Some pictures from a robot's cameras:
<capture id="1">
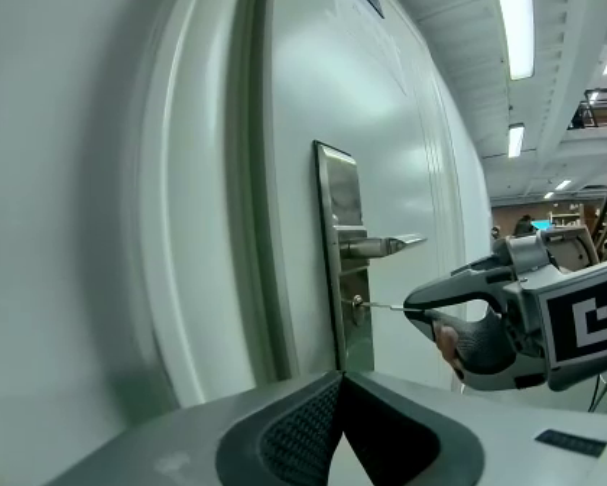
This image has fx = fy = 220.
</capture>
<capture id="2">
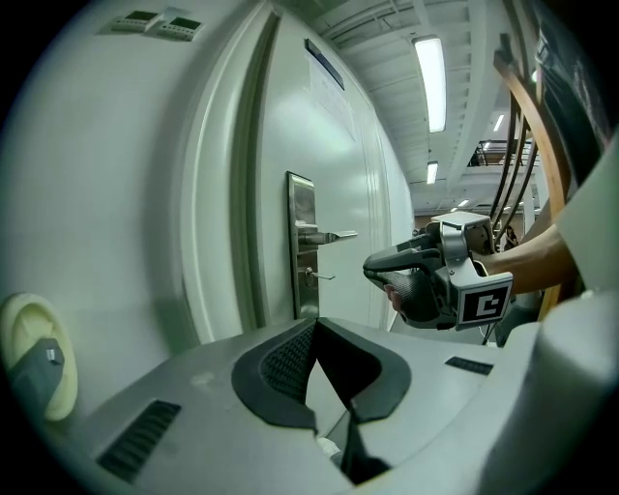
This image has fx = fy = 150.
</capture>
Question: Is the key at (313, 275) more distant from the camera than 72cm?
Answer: No.

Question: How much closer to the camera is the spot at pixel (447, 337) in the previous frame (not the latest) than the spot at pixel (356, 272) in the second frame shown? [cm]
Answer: 36.7cm.

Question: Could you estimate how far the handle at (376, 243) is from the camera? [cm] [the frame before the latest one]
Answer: 22.5cm.

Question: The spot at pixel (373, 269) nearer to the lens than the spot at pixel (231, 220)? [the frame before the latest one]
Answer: No.

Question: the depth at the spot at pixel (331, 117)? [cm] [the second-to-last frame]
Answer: 26.8cm.

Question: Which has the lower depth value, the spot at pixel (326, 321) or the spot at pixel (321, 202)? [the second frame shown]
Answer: The spot at pixel (326, 321).

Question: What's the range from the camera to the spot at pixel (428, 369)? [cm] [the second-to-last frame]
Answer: 46.8cm.

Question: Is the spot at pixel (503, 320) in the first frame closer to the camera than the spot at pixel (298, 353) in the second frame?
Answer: No.

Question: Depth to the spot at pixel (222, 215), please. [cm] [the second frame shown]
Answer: 18.1cm.

